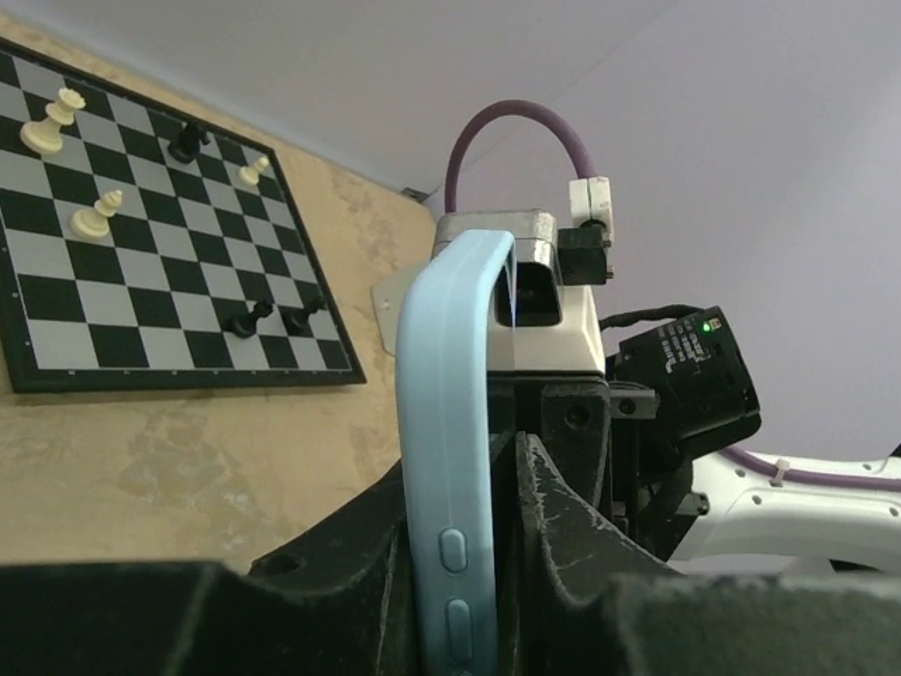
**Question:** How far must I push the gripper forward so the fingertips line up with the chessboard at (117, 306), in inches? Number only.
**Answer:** 9.2

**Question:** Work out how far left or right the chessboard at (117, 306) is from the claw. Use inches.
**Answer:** left 11.2

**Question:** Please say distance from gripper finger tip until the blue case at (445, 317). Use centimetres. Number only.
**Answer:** 7.2

